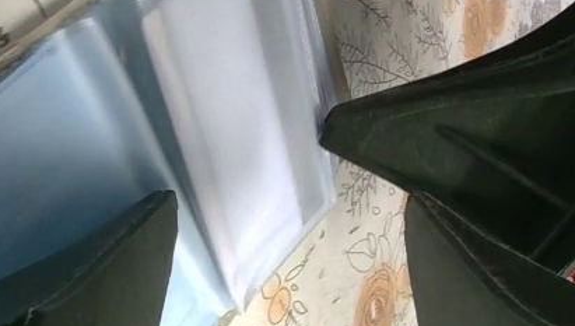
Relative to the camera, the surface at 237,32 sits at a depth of 15.2 cm.
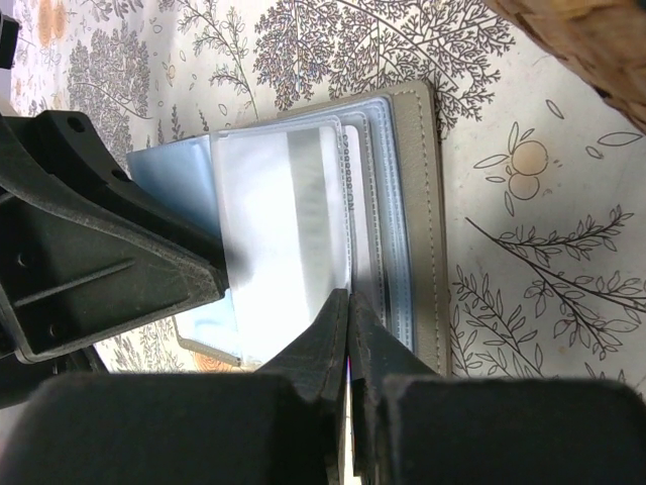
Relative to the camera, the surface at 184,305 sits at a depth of 16.6 cm.
